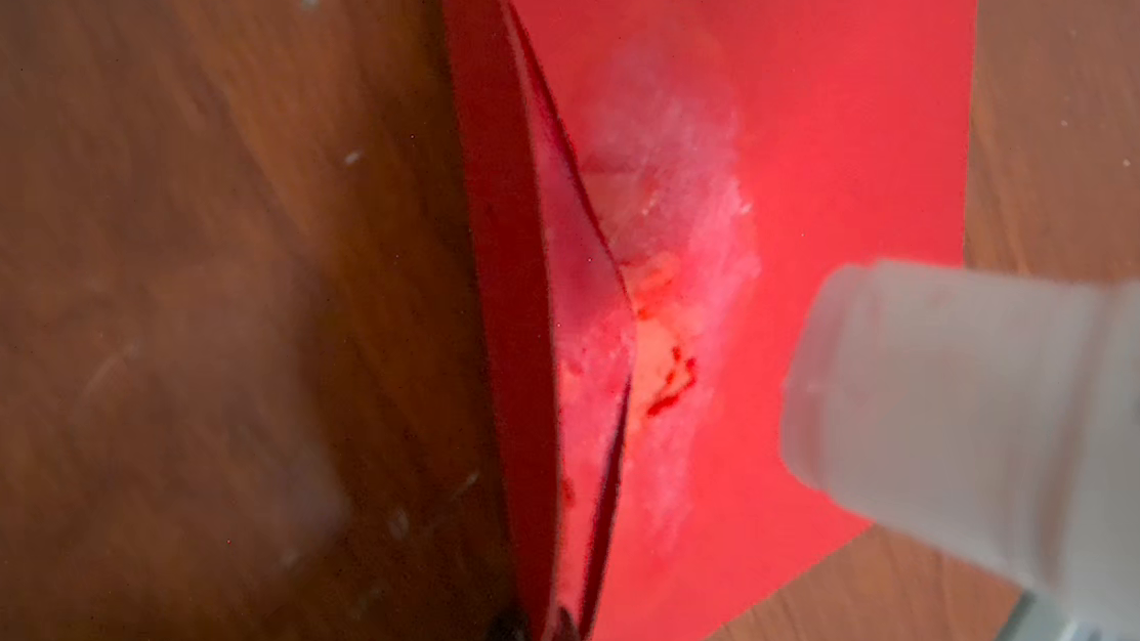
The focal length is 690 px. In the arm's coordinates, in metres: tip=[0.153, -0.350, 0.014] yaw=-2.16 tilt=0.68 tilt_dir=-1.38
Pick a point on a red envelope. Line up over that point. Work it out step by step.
Red envelope: pixel (709, 55)
Spot straight below the gripper: (529, 611)
Error right in the picture ≈ 0.027 m
Error up in the picture ≈ 0.075 m
Picture right, in the arm's axes = (cos(yaw), sin(yaw)) = (cos(-2.16), sin(-2.16)) = (-0.556, -0.831)
Picture up, in the arm's axes = (-sin(yaw), cos(yaw)) = (0.831, -0.556)
Move = error right * picture right + error up * picture up = 0.027 * (-0.556, -0.831) + 0.075 * (0.831, -0.556) = (0.047, -0.064) m
Target = tip + move = (0.153, -0.350) + (0.047, -0.064) = (0.200, -0.414) m
Length of the move = sqrt(0.047^2 + (-0.064)^2) = 0.079 m
Lined up before the move (within 0.02 m)? 0.079 >= 0.02, so no
